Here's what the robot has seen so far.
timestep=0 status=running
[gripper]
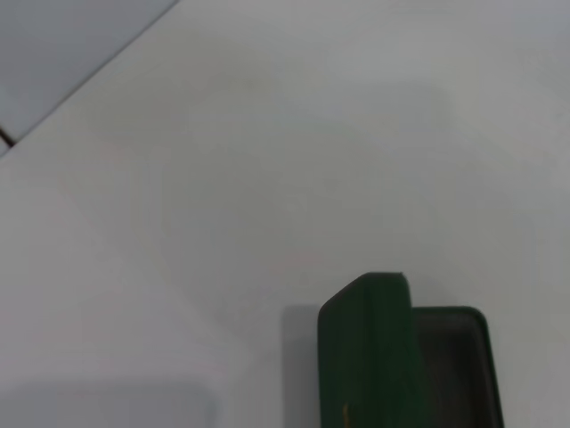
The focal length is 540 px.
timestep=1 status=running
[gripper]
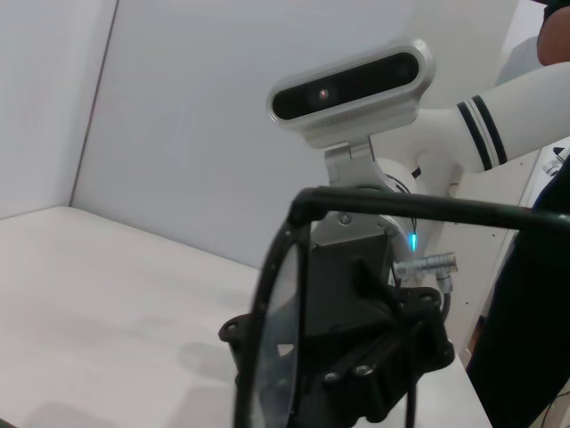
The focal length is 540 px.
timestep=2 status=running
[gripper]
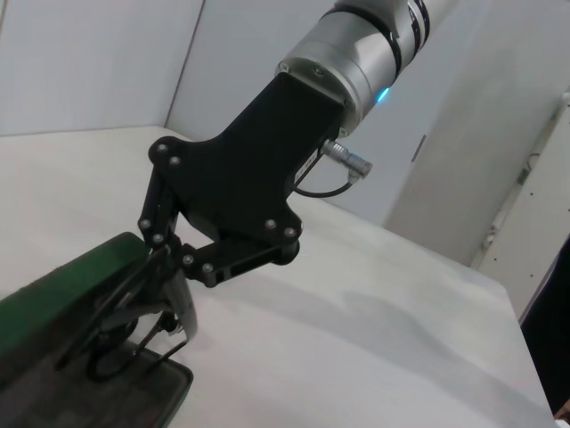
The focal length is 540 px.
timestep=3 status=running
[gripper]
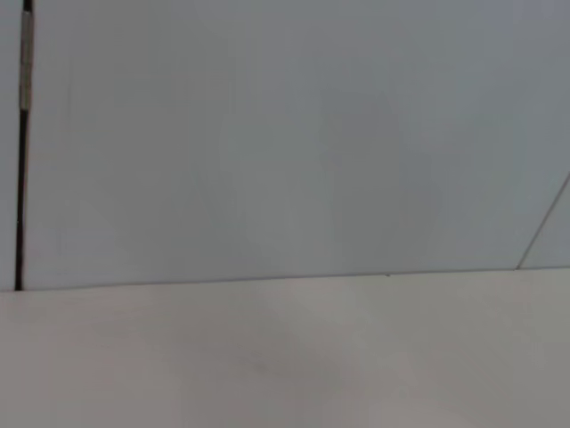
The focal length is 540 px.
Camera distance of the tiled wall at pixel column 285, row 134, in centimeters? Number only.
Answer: 31.2
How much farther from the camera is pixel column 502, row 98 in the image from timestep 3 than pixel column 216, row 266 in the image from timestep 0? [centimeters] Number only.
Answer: 7.2
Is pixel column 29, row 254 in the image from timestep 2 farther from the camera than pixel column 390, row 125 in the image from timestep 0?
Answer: Yes.
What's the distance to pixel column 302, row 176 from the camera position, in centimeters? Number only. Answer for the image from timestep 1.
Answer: 76.1
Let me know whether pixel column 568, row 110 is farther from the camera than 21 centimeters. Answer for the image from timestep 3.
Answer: Yes.
